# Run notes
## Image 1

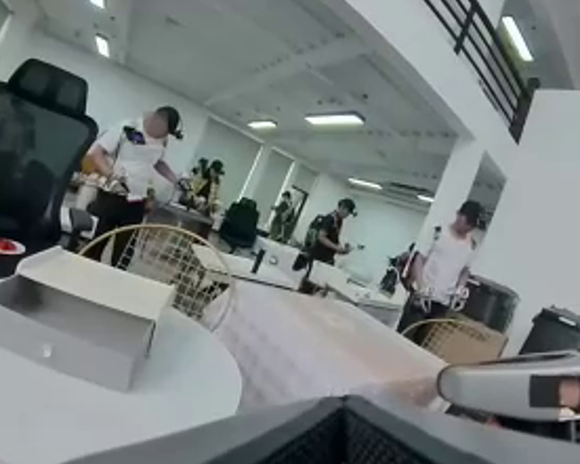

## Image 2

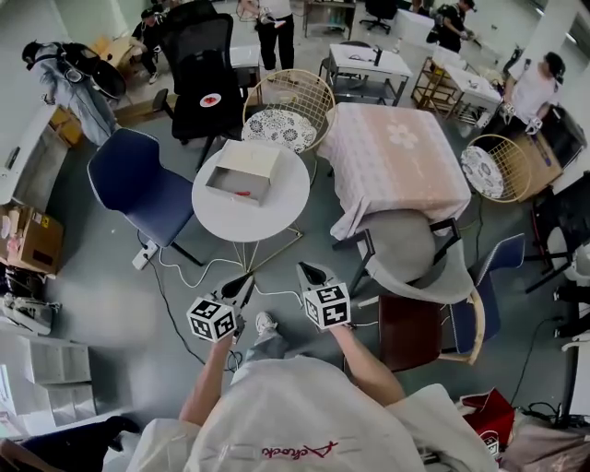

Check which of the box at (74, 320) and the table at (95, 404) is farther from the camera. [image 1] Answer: box
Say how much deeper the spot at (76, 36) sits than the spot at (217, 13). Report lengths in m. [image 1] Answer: 1.76
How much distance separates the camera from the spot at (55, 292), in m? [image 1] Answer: 0.48
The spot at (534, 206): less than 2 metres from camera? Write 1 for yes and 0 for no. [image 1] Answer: 0
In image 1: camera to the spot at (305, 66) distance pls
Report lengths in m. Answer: 3.13
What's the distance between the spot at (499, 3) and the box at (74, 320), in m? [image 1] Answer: 4.59
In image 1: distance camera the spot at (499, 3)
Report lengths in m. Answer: 2.78
